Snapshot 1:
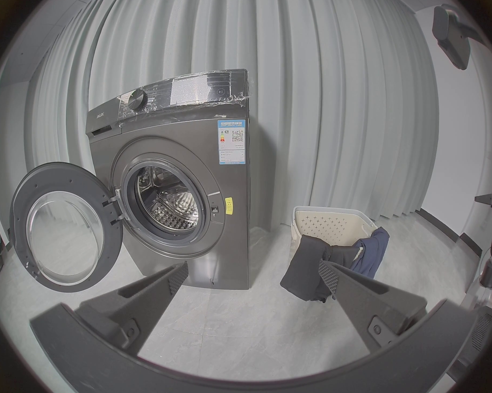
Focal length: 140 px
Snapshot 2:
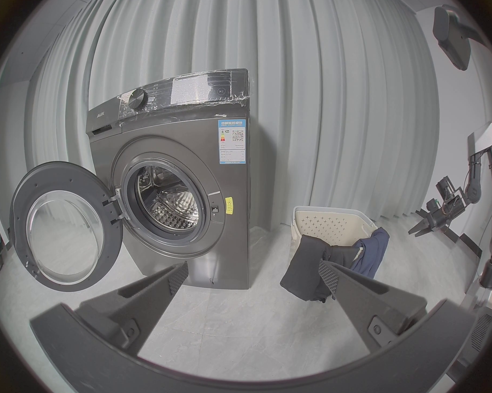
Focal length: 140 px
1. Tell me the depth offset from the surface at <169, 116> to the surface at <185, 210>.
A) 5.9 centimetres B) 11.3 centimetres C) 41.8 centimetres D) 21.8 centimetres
C
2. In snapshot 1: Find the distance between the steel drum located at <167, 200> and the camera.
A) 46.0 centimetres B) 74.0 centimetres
B
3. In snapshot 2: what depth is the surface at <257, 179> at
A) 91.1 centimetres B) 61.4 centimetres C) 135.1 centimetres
A
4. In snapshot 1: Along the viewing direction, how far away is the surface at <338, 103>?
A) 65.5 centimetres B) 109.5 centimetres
A
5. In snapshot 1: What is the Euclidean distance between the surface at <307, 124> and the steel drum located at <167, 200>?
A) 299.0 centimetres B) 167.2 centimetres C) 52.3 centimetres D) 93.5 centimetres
D
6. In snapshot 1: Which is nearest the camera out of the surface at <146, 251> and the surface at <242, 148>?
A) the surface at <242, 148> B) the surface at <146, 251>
A
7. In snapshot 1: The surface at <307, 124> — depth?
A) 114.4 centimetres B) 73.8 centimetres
B
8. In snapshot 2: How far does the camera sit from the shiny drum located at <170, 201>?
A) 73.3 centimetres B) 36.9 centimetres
A
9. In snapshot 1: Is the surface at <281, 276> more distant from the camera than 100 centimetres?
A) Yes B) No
B
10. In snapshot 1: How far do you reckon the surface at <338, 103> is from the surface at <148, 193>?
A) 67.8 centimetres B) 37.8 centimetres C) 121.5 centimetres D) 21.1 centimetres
C
